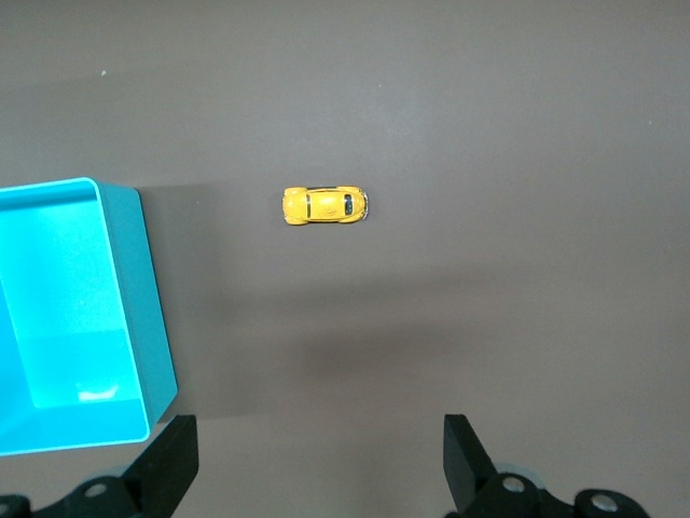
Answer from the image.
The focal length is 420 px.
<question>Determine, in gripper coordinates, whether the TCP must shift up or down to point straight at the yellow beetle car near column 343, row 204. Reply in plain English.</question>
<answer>For pointing at the yellow beetle car near column 343, row 204, the required vertical shift in the gripper frame is up.</answer>
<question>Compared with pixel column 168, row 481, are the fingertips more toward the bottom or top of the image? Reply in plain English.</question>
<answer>The fingertips are closer to the top edge than pixel column 168, row 481.</answer>
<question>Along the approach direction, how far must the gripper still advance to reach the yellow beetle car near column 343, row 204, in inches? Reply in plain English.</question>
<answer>The approach depth from the fingertips to the yellow beetle car near column 343, row 204 is about 14.4 inches.</answer>
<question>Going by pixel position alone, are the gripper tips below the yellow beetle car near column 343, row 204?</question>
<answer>Yes.</answer>
